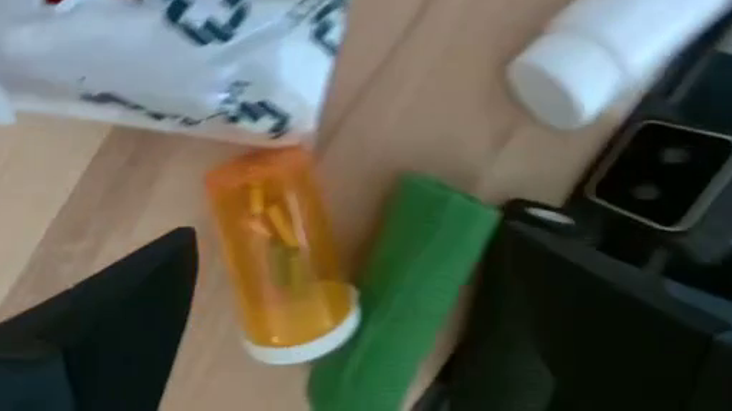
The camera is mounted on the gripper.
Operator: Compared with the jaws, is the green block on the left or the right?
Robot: right
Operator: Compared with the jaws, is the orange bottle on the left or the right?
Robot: left
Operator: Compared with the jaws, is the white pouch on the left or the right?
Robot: left
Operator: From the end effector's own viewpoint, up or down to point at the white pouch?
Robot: up
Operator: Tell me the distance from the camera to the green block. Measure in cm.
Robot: 17.5
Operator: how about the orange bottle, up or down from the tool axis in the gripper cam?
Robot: down
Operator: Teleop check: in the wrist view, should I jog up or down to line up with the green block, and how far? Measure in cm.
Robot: 5.1 down
